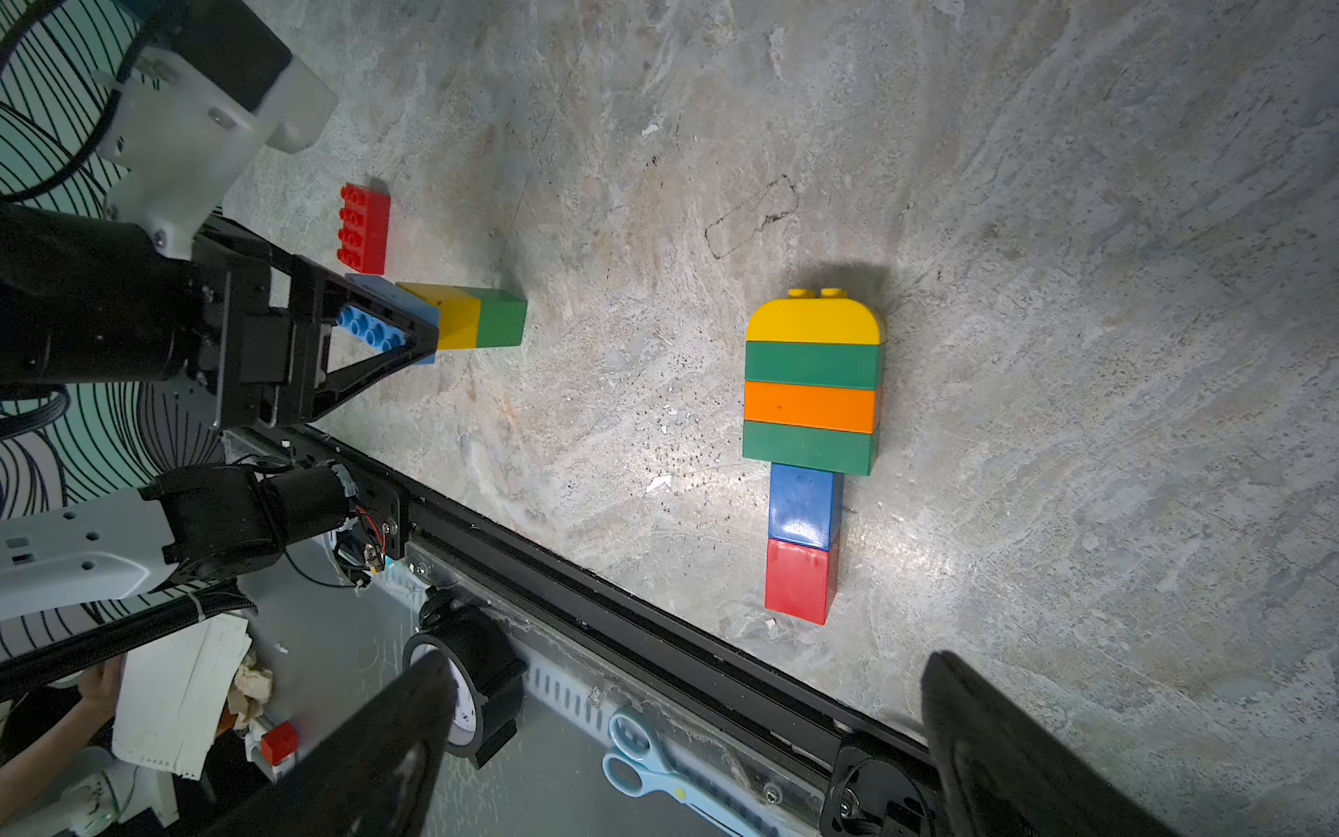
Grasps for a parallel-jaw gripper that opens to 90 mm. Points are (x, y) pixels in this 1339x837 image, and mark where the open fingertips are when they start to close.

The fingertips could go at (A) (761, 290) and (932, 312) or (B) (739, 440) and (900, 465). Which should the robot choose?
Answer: B

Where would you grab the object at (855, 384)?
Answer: [[739, 430], [899, 467]]

